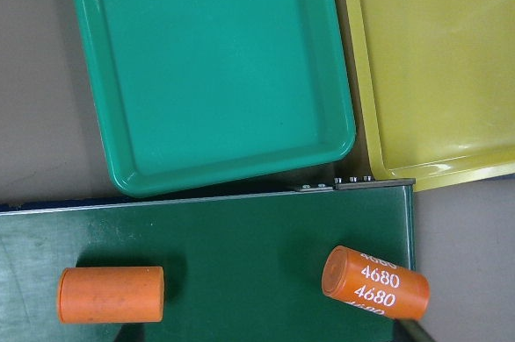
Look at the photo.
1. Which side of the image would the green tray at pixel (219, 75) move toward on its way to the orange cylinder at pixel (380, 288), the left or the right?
Right
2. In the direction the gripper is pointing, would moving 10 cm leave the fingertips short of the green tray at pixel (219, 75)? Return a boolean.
True
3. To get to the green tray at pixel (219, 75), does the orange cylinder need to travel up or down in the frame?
Up
